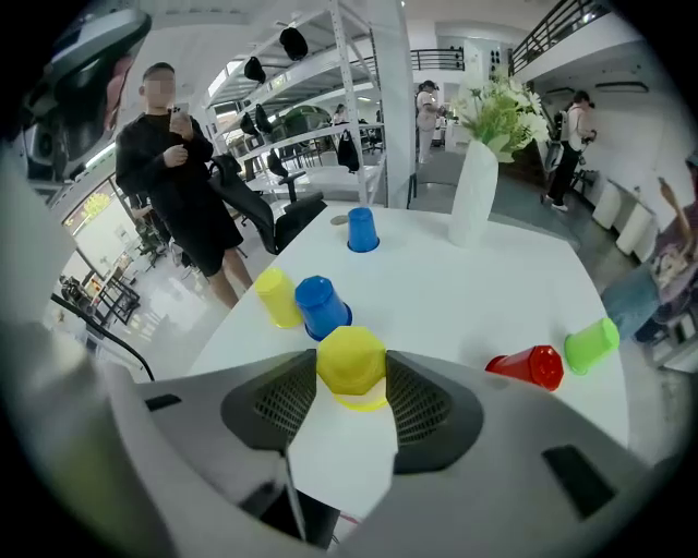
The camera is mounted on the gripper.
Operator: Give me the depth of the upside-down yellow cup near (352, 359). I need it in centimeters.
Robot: 10.4
